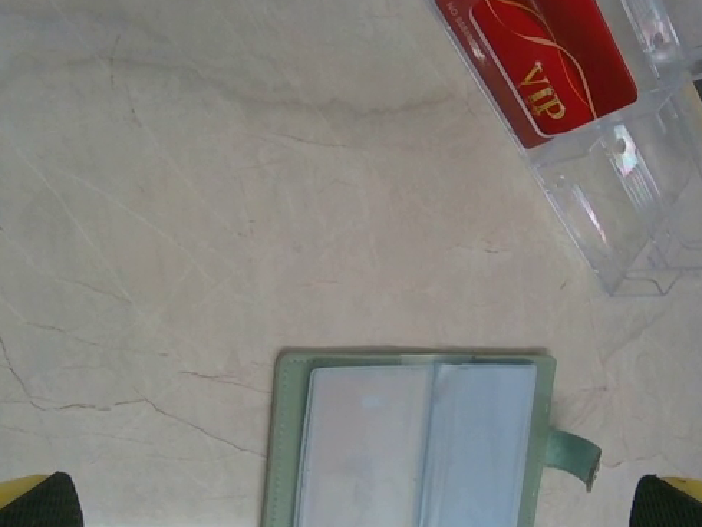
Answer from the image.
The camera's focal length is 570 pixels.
[request] Which has more distance from the camera: the spot at pixel 160,412 or the spot at pixel 668,432?
[reply] The spot at pixel 668,432 sits farther back.
[request] The spot at pixel 543,494: less than 200 millimeters from camera? Yes or no?
[reply] No
[request] Can you tell how far the spot at pixel 550,241 is from the camera (millimetres)?
[reply] It's 299 millimeters away.
[request] Please determine how far apart the spot at pixel 194,154 and the spot at pixel 550,241 are. [millimetres]
[reply] About 189 millimeters apart.
[request] What's the depth of the spot at pixel 485,12 in this frame (millimetres)?
[reply] Around 245 millimeters.
[request] The spot at pixel 194,154 vs the spot at pixel 5,137: is the first one farther from the camera? Yes or no?
[reply] Yes
